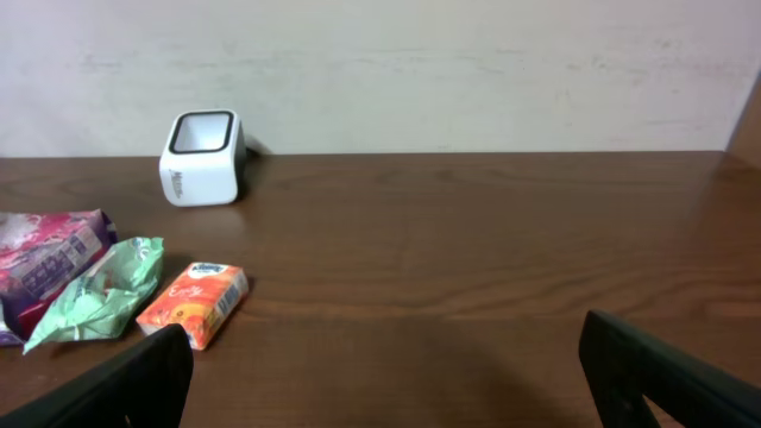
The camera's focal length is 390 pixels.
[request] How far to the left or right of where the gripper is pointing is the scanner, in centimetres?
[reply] 20.8cm to the left, approximately.
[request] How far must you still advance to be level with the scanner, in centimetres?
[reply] The scanner is 37.0cm ahead.
